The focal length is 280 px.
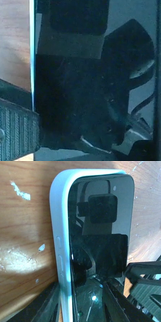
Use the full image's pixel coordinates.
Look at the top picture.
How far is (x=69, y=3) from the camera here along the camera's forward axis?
0.120 meters

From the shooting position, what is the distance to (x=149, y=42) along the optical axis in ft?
0.319

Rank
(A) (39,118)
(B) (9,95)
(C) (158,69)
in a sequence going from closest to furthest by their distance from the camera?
(C) (158,69), (A) (39,118), (B) (9,95)

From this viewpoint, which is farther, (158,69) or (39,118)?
(39,118)

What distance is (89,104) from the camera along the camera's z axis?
116 millimetres

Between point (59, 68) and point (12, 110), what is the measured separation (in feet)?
0.090

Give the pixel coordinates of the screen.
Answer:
[95, 66]

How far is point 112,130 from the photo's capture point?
11.0 cm

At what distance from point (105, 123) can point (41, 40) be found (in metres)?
0.049

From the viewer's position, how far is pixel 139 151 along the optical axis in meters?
0.103

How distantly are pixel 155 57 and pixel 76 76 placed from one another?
0.120ft

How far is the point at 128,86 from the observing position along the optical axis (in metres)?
0.104

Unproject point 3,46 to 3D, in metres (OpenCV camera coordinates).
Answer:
(-0.048, -0.021, 0.180)

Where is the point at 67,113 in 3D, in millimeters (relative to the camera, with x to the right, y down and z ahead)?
(-6, 14, 124)

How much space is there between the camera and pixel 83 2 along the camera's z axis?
11.5 centimetres

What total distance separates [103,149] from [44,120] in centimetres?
3.4

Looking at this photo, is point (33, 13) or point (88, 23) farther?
point (33, 13)

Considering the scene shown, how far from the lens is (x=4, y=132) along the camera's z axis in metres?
0.113
